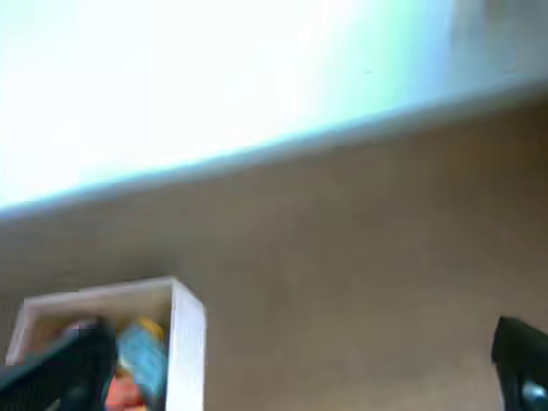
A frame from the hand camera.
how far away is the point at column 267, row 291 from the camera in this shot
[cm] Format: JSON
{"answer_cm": 49.2}
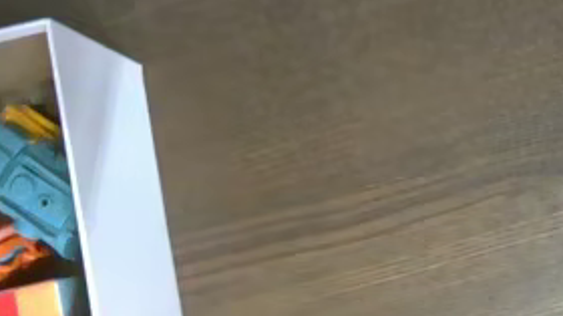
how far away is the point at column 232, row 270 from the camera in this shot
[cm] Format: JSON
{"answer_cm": 41.0}
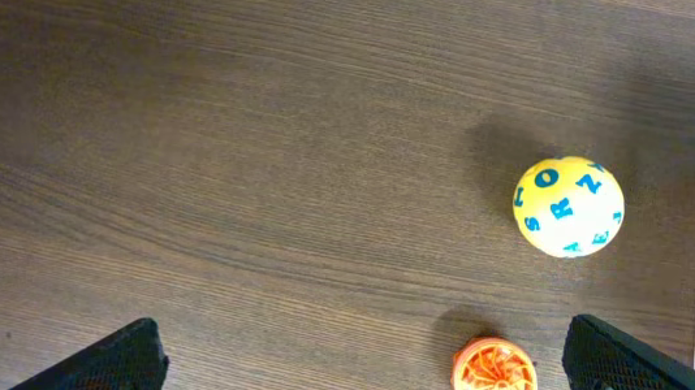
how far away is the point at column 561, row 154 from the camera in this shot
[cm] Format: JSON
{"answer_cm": 31.3}
